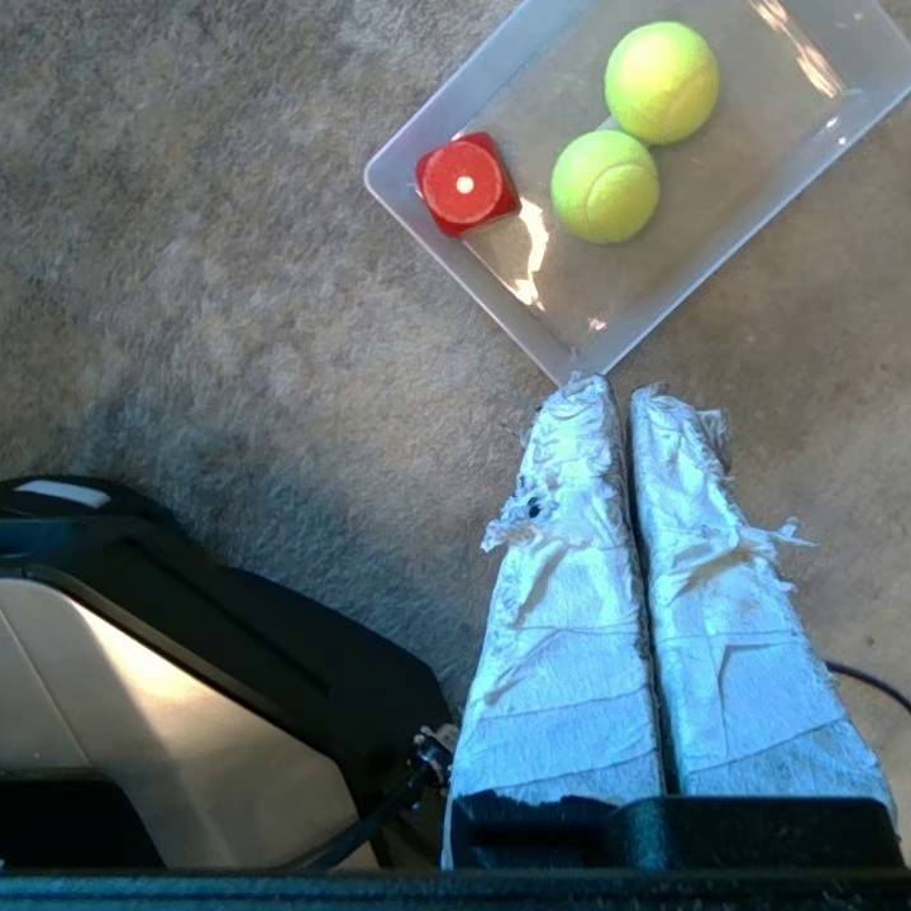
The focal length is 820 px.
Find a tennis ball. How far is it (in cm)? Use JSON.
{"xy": [663, 80], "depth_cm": 45.1}
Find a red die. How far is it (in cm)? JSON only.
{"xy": [466, 187], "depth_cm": 47.6}
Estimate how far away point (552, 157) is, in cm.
51.9
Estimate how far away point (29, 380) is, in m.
0.564
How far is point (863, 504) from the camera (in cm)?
58.6
